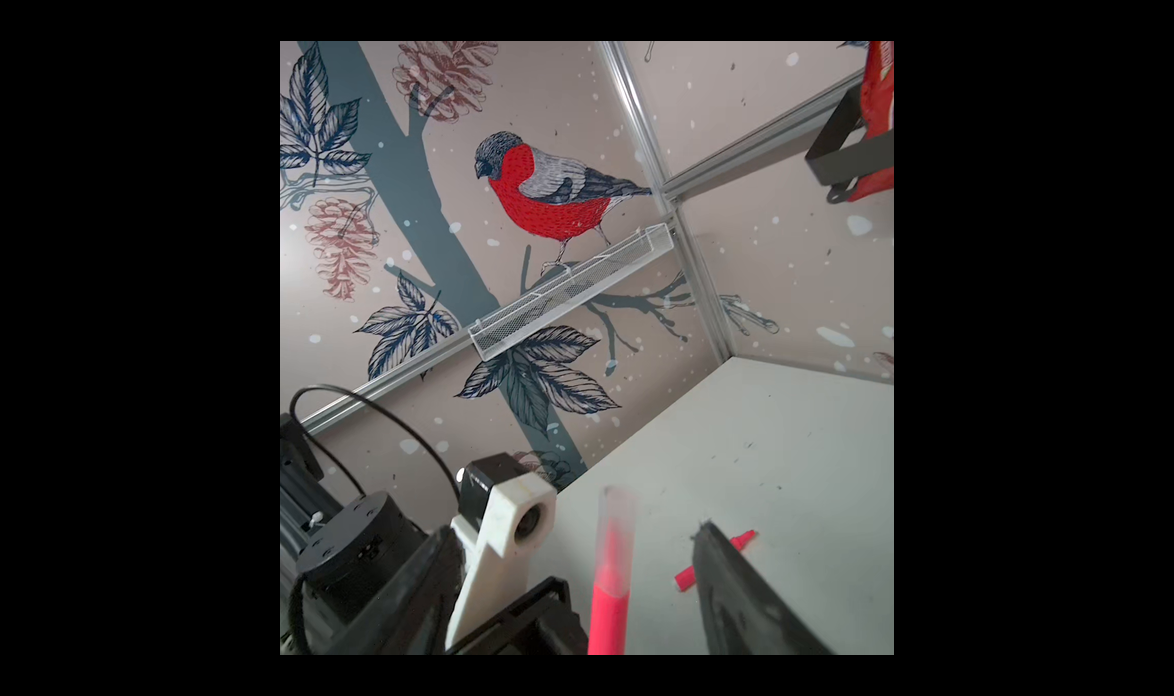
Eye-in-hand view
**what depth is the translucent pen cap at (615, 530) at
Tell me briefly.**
0.137 m from the camera.

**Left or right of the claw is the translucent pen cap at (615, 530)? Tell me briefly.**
Looks like right.

